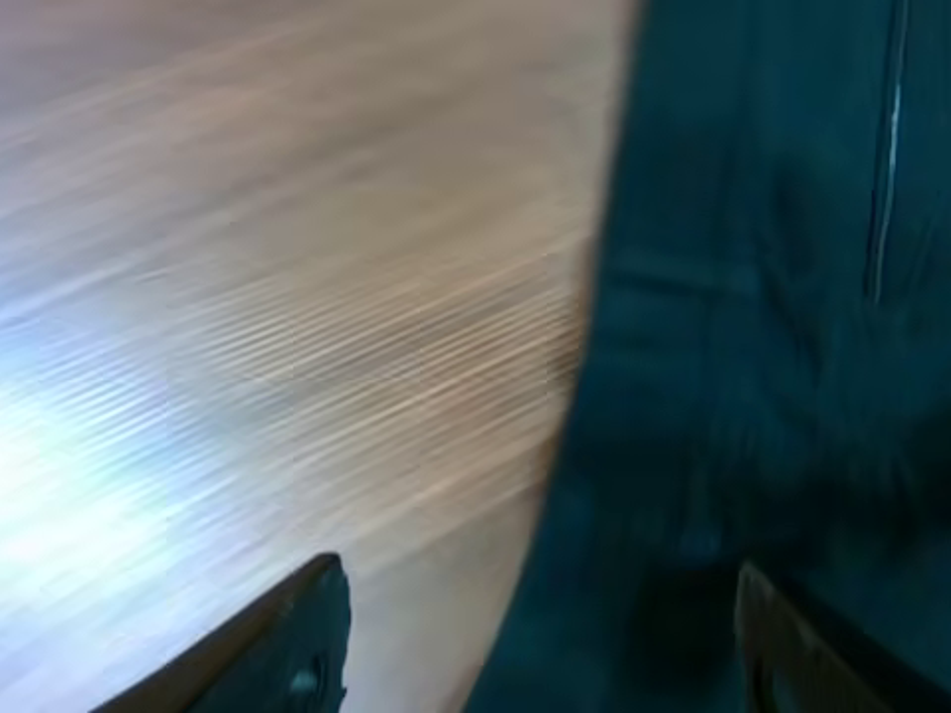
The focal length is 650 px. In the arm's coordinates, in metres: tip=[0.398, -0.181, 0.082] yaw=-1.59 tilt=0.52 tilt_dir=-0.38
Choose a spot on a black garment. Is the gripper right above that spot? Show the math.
Black garment: pixel (896, 432)
Where the gripper would land: (480, 481)
Offset right in the image ≈ 0.136 m
Offset up in the image ≈ 0.014 m
Image right, in the arm's axes = (cos(yaw), sin(yaw)) = (cos(-1.59), sin(-1.59)) = (-0.019, -1.000)
Image up, in the arm's axes = (-sin(yaw), cos(yaw)) = (1.000, -0.019)
Move = offset right × image right + offset up × image up = 0.136 × (-0.019, -1.000) + 0.014 × (1.000, -0.019) = (0.011, -0.136) m
New position = tip + move = (0.398, -0.181) + (0.011, -0.136) = (0.409, -0.317) m
Length of the move = √(0.011² + (-0.136)²) = 0.136 m
Lined up (within 0.02 m)? 0.136 ≥ 0.02, so no
